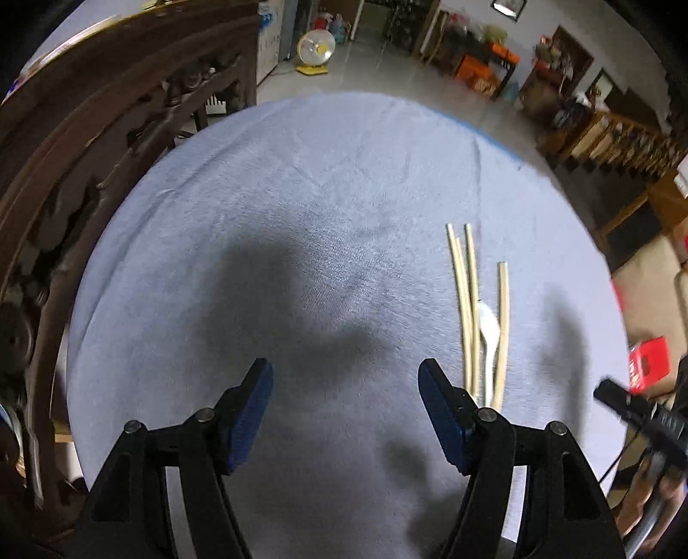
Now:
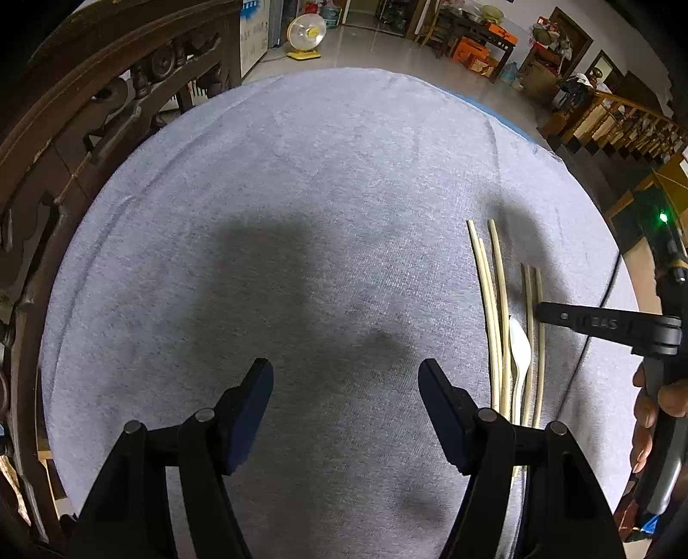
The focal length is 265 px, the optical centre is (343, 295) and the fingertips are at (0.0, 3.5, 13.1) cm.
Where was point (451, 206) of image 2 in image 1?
[434, 212]
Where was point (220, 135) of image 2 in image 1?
[247, 146]
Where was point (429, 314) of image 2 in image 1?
[410, 292]
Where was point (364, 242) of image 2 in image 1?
[360, 236]
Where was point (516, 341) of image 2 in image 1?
[485, 318]
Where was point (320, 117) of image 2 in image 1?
[329, 137]
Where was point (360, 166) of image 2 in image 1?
[360, 179]
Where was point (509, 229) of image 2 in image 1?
[483, 232]
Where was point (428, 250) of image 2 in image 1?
[411, 245]
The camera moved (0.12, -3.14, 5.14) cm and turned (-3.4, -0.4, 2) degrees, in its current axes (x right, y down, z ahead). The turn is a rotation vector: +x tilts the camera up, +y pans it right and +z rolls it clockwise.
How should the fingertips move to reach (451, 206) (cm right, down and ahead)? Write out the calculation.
In image 1: (434, 212)
Lens distortion: too large to triangulate
Depth ~ 22.0 cm
Right of the camera ~ 10.0 cm
Down from the camera ~ -8.3 cm
Offset = (right, down, depth) - fingertips = (10.0, -8.3, 22.0) - (0.0, 3.5, 13.1) = (10.0, -11.8, 8.9) cm
Between the fingers? no
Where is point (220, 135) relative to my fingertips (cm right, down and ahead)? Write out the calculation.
In image 1: (247, 146)
Lens distortion: too large to triangulate
Depth ~ 20.9 cm
Right of the camera ~ -12.3 cm
Down from the camera ~ -16.1 cm
Offset = (right, down, depth) - fingertips = (-12.3, -16.1, 20.9) - (0.0, 3.5, 13.1) = (-12.3, -19.6, 7.8) cm
Between the fingers? no
